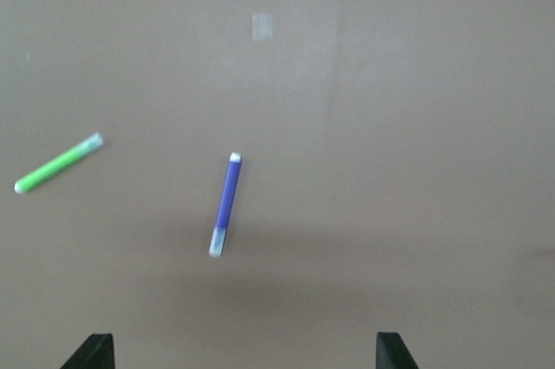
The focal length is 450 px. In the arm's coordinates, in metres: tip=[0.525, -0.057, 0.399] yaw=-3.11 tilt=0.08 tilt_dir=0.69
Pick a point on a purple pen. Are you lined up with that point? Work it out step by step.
Purple pen: at (233, 165)
Going straight down, the gripper lands at: (286, 181)
Gap right in the picture ≈ -0.066 m
Gap up in the picture ≈ 0.021 m
Picture right, in the arm's axes = (cos(yaw), sin(yaw)) = (cos(-3.11), sin(-3.11)) = (-1.000, -0.032)
Picture up, in the arm's axes = (-sin(yaw), cos(yaw)) = (0.032, -1.000)
Move = gap right × picture right + gap up × picture up = -0.066 × (-1.000, -0.032) + 0.021 × (0.032, -1.000) = (0.067, -0.019) m
Goal = tip + move = (0.525, -0.057) + (0.067, -0.019) = (0.592, -0.076) m
Distance to move = √(0.067² + (-0.019)²) = 0.070 m
Lined up (within 0.02 m)? 0.070 ≥ 0.02, so no
